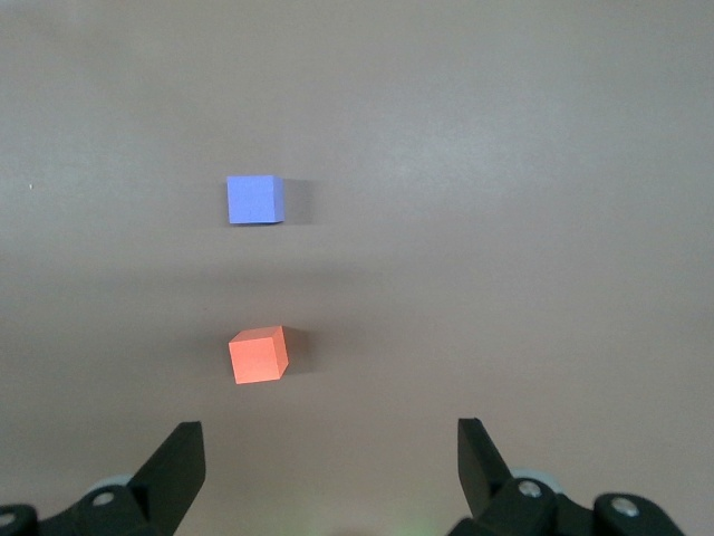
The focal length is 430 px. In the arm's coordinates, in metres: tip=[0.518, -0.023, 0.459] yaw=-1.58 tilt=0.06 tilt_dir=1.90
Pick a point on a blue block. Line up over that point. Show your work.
Blue block: at (257, 201)
Going straight down, the gripper lands at: (368, 267)
Error right in the image ≈ -0.140 m
Error up in the image ≈ 0.093 m
Image right, in the arm's axes = (cos(yaw), sin(yaw)) = (cos(-1.58), sin(-1.58)) = (-0.009, -1.000)
Image up, in the arm's axes = (-sin(yaw), cos(yaw)) = (1.000, -0.009)
Move = error right × image right + error up × image up = -0.140 × (-0.009, -1.000) + 0.093 × (1.000, -0.009) = (0.094, 0.139) m
New position = tip + move = (0.518, -0.023) + (0.094, 0.139) = (0.612, 0.116) m
Distance to move = √(0.094² + 0.139²) = 0.168 m
Already lined up (within 0.02 m)? 0.168 ≥ 0.02, so no
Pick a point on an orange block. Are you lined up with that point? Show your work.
Orange block: at (259, 352)
Going straight down, the gripper lands at: (368, 267)
Error right in the image ≈ -0.146 m
Error up in the image ≈ -0.107 m
Image right, in the arm's axes = (cos(yaw), sin(yaw)) = (cos(-1.58), sin(-1.58)) = (-0.009, -1.000)
Image up, in the arm's axes = (-sin(yaw), cos(yaw)) = (1.000, -0.009)
Move = error right × image right + error up × image up = -0.146 × (-0.009, -1.000) + (-0.107) × (1.000, -0.009) = (-0.106, 0.147) m
New position = tip + move = (0.518, -0.023) + (-0.106, 0.147) = (0.412, 0.124) m
Distance to move = √((-0.106)² + 0.147²) = 0.181 m
Lined up (within 0.02 m)? 0.181 ≥ 0.02, so no
